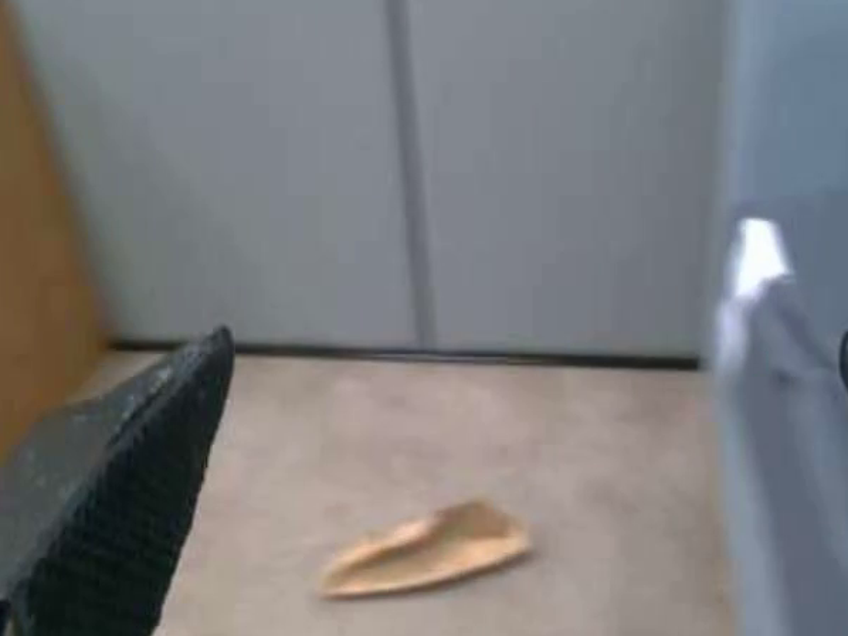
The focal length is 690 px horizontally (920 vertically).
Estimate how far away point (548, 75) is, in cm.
86.4
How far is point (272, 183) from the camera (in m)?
1.001
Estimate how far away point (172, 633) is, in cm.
74.2
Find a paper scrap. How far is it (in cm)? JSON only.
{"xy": [426, 548], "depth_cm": 77.7}
